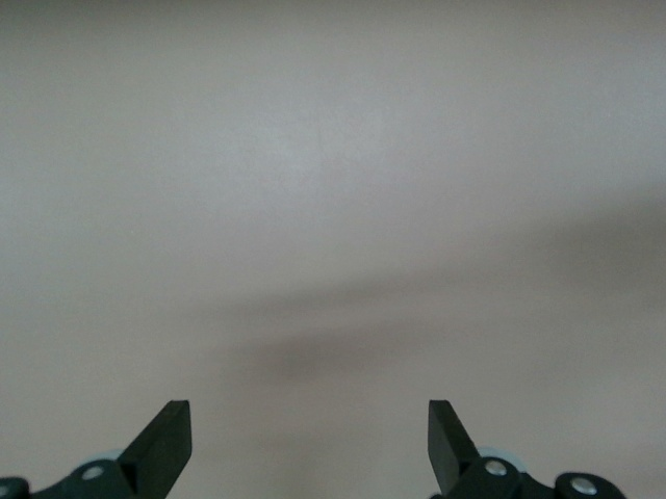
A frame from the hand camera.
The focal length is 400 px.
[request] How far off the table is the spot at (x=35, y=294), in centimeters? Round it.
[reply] It's 0 cm up.
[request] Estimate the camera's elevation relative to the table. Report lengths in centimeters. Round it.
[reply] It's 56 cm up.
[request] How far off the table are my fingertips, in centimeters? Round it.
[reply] The tips are 41 cm up.
